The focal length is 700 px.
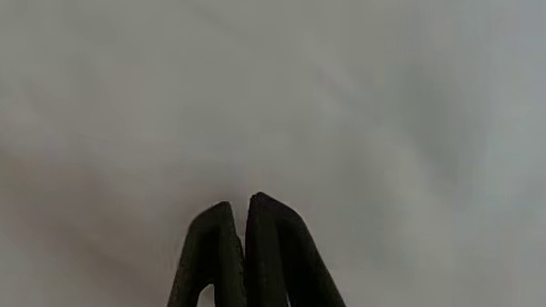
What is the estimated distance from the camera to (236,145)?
14.5cm

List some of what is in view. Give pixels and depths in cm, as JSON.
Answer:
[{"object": "duvet", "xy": [31, 127], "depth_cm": 13.8}]

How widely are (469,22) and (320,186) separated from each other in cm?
4.2

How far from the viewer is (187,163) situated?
14.4cm

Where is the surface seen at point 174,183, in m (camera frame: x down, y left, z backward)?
(0.006, 0.021, -0.144)

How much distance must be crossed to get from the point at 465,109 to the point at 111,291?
0.277 ft

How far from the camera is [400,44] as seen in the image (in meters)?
0.14

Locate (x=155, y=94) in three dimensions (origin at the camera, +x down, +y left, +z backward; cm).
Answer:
(-1.2, 2.4, -14.1)

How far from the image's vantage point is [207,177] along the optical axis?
0.477 feet

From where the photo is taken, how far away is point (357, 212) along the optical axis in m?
0.15

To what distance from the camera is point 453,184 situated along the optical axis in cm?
15.2

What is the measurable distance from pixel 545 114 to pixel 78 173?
0.10m

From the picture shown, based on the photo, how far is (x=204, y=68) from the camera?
0.466ft

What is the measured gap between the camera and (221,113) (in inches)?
5.66

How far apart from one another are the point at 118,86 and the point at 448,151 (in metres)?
0.07
